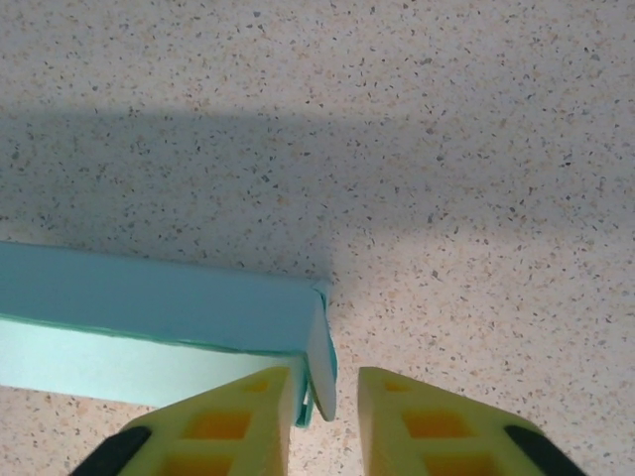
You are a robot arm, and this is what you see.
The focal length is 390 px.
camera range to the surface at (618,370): 211 mm
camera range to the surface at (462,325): 216 mm
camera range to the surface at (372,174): 227 mm
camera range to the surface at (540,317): 215 mm
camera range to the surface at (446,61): 234 mm
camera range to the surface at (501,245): 221 mm
